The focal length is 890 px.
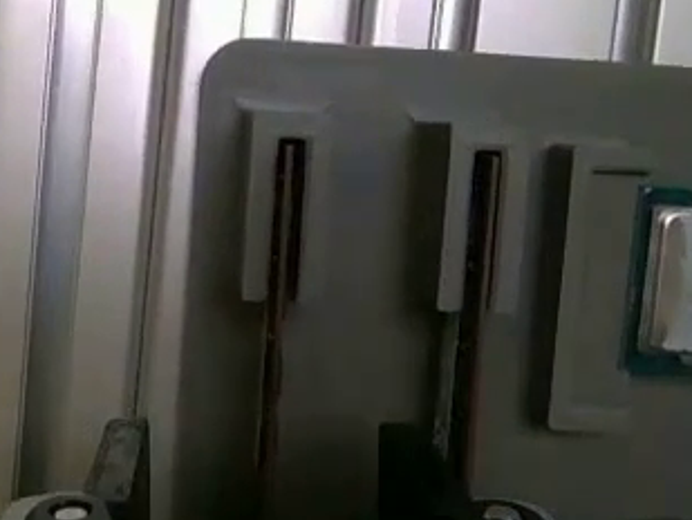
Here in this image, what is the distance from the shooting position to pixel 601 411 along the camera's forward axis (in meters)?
0.19

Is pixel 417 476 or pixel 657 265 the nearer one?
pixel 417 476

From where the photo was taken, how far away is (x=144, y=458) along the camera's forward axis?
0.15m

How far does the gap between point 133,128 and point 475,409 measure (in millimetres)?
91

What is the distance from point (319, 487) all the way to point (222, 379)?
3.1 centimetres

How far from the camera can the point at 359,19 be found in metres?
0.19

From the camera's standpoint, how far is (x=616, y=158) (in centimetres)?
18.4

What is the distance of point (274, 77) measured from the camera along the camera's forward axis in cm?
17.7

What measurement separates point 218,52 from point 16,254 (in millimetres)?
60

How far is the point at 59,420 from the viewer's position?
187 mm

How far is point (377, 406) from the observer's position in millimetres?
190

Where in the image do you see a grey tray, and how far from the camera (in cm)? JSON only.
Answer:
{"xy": [379, 126], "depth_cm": 18.1}

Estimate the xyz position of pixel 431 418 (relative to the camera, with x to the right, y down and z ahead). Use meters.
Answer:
(0.017, 0.033, 0.193)

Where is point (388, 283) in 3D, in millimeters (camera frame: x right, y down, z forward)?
(8, 5, 186)

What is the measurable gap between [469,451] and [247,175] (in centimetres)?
7.5

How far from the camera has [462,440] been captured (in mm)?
190

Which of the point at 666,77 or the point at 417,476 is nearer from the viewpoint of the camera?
the point at 417,476

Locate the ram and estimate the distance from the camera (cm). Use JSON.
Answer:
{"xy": [272, 305], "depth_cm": 17.3}

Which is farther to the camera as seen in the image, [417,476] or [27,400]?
[27,400]
